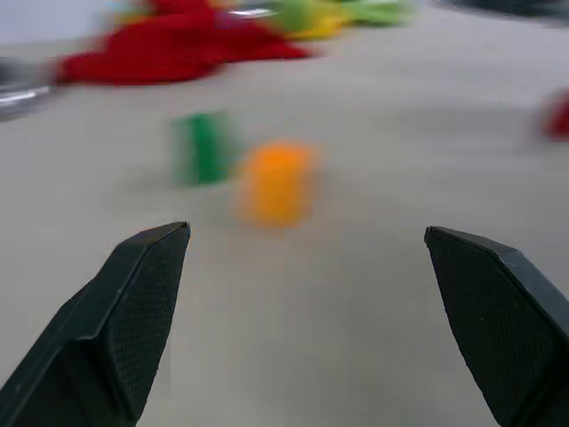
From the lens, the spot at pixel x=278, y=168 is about 7.0 in away.
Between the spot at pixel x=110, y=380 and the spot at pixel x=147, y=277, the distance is 0.8 in.
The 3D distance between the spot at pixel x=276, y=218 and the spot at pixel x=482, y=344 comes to 5.3 in.
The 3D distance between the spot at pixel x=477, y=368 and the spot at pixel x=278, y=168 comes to 5.0 in.
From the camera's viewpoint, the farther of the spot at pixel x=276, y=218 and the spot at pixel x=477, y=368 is the spot at pixel x=276, y=218.
